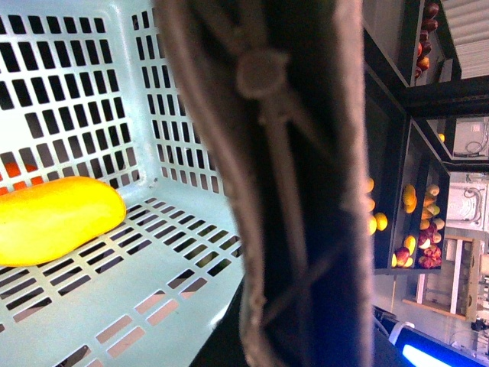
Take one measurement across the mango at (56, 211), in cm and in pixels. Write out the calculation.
Actual size ≈ 6.2 cm
Edges: (49, 182), (67, 253)
Size in the image = √((67 − 49)² + (253 − 182)²) = 73 px
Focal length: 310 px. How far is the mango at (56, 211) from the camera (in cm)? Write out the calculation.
Distance from the camera = focal length × actual size ÷ size in the image = 310 × 6.2 ÷ 73 = 26.3 cm
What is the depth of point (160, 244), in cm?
28.0
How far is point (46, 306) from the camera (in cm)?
21.9
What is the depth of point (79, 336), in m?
0.199
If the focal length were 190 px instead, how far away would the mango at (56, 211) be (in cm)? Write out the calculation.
Distance from the camera = focal length × actual size ÷ size in the image = 190 × 6.2 ÷ 73 = 16.1 cm
